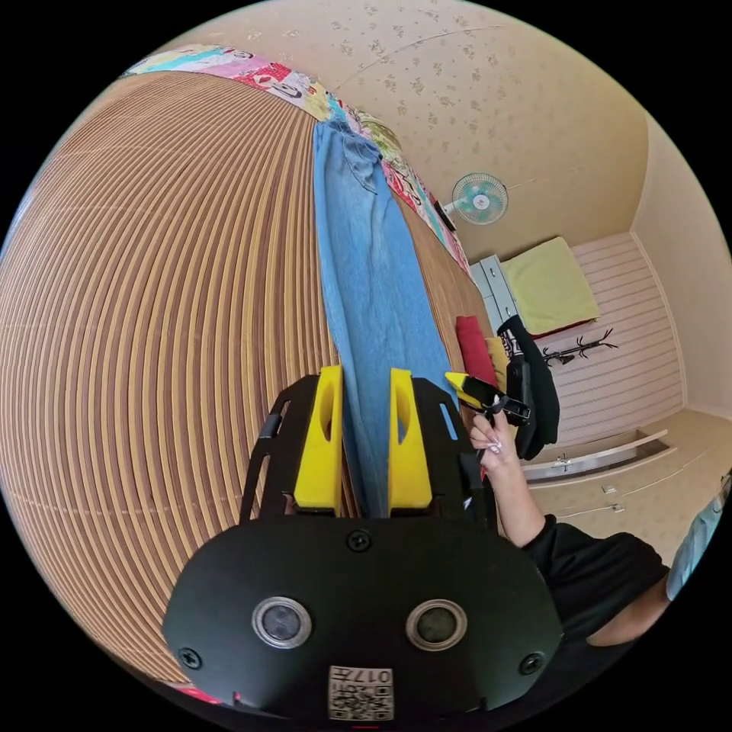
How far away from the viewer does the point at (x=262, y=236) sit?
0.157 metres, roughly.
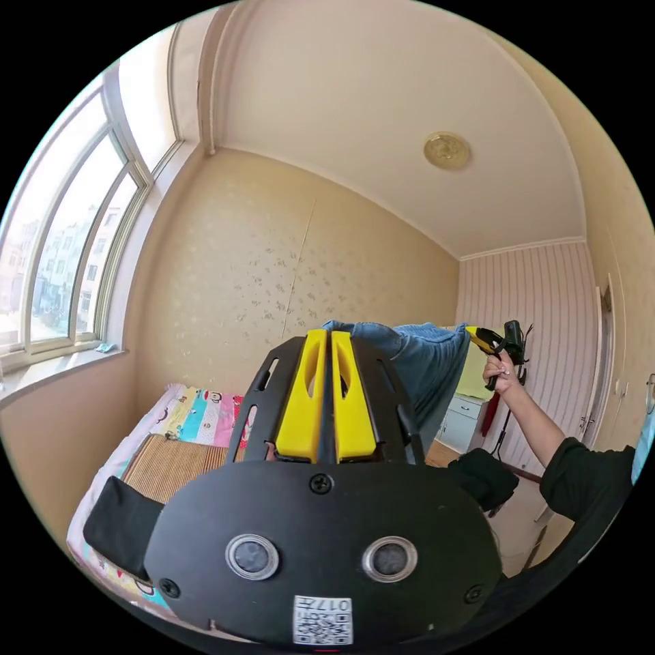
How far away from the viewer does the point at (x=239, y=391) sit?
1.537 metres, roughly.
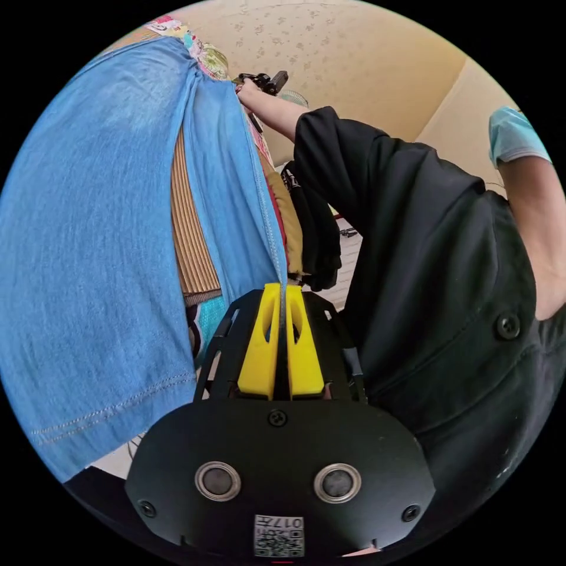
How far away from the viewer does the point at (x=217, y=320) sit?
0.226 metres, roughly.
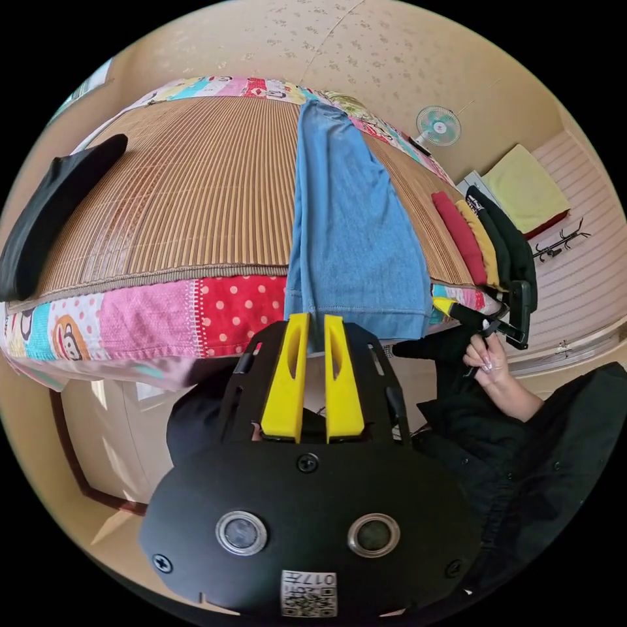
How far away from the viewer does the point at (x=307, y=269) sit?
0.234 metres, roughly.
